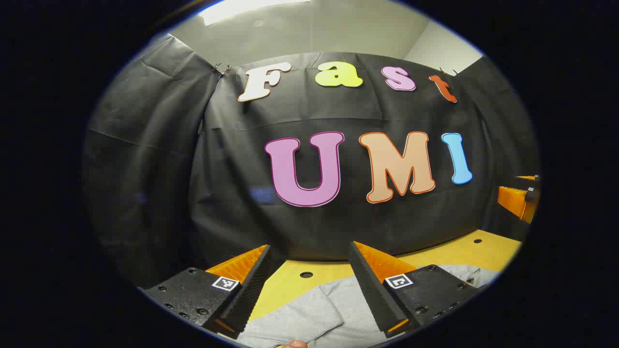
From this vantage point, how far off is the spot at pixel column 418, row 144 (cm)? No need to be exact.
55
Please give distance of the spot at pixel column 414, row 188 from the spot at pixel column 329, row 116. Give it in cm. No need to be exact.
51
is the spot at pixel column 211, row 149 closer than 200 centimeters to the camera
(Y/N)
Y
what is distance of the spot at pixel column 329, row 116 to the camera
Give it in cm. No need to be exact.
62
